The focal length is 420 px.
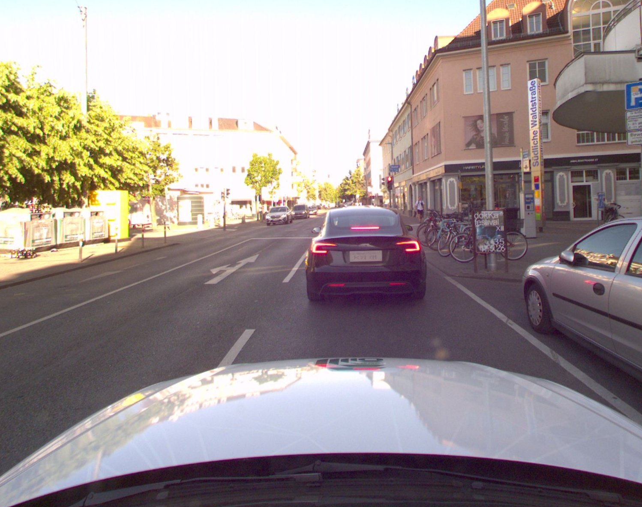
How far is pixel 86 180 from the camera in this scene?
1857 cm

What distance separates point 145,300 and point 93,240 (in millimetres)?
13016

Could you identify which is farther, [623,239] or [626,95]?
[626,95]

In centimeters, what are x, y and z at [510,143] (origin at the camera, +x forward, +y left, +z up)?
(2460, -1186, 677)

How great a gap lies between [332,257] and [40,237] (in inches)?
549

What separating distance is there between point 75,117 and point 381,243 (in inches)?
684

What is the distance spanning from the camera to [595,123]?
1208cm

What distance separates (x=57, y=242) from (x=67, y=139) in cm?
414

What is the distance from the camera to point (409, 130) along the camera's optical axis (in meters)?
39.8

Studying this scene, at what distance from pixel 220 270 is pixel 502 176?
2381 centimetres

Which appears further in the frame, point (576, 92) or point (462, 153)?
point (462, 153)

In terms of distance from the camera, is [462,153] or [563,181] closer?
[563,181]

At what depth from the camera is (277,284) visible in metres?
8.09

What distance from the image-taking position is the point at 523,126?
24198 millimetres

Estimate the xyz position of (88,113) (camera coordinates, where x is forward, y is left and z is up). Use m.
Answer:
(19.45, 10.86, 6.50)

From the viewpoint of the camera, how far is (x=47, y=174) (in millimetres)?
16581

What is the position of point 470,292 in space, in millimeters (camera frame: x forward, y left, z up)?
(6778, -2460, -617)

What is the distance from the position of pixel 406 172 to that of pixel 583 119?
1249 inches

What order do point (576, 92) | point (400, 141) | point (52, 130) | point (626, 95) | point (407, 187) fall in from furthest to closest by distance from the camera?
point (400, 141) → point (407, 187) → point (52, 130) → point (576, 92) → point (626, 95)

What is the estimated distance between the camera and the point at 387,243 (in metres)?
5.87

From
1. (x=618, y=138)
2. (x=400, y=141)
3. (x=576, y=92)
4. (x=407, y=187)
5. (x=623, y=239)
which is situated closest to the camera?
(x=623, y=239)

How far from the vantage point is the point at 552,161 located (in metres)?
23.7

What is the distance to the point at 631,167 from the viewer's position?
73.2ft
